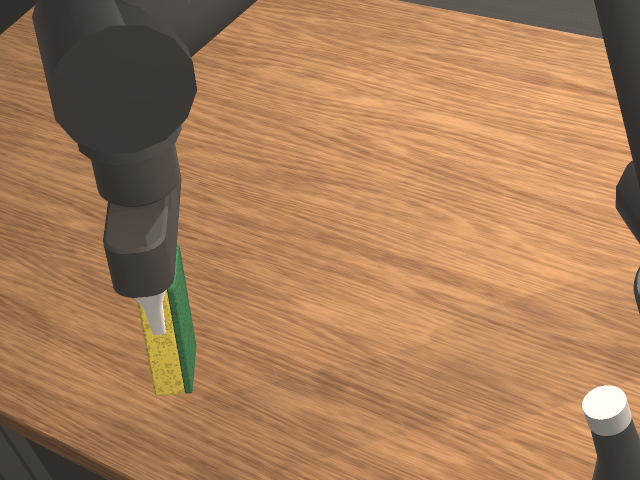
Of the spot at pixel (545, 119) and the spot at pixel (631, 208), the one farther from the camera is the spot at pixel (545, 119).
From the lens, the spot at pixel (191, 235) is about 177 centimetres away.
Taking the spot at pixel (119, 432) as the reference, the spot at pixel (31, 168) is farther away by 40 centimetres.
Between the spot at pixel (12, 26) and the spot at pixel (31, 379), the more distant from the lens is the spot at pixel (12, 26).
